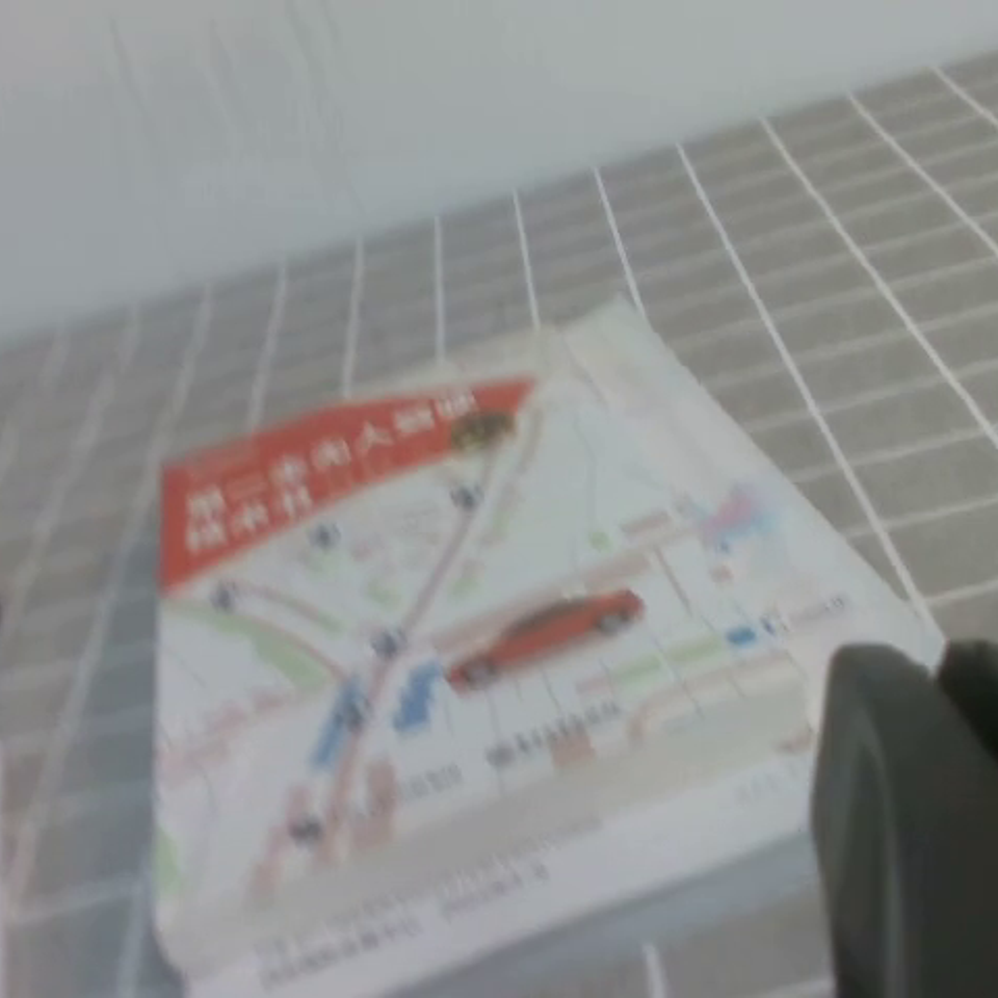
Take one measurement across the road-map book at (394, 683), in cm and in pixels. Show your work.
Physical size ≈ 21.1 cm
Endpoints: (156, 773), (825, 521)
Apparent size = sqrt((825 - 156)^2 + (773 - 521)^2) = 715 px
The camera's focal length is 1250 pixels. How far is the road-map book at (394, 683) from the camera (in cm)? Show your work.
Depth = focal length * physical size / apparent size = 1250 * 21.1 / 715 = 36.9 cm
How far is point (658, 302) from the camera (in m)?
0.579
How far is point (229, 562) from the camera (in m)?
0.439
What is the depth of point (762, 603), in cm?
36.1
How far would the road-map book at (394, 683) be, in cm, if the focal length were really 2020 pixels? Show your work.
Depth = focal length * physical size / apparent size = 2020 * 21.1 / 715 = 59.6 cm
